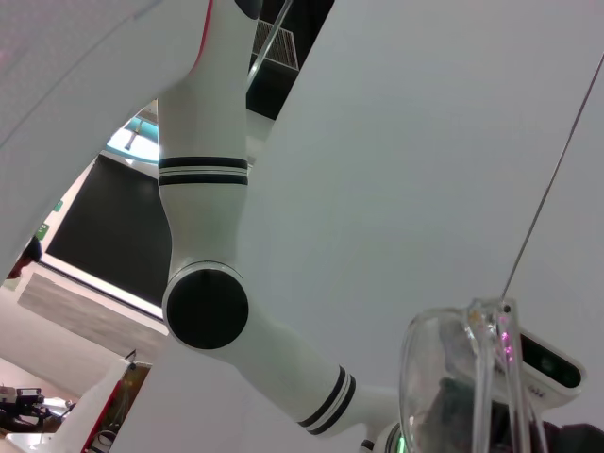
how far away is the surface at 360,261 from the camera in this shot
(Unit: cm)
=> 75.6
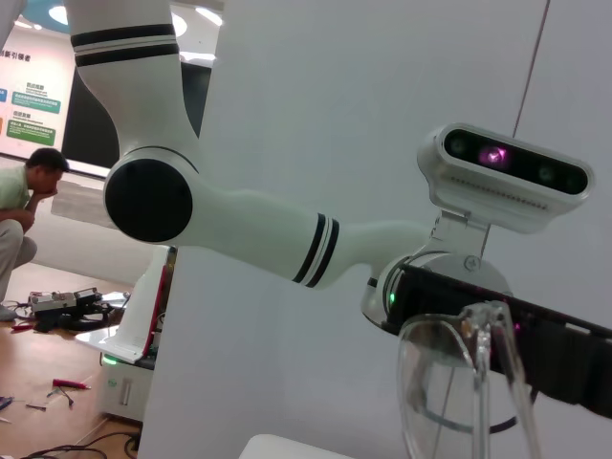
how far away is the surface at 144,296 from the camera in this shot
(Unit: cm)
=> 209.0
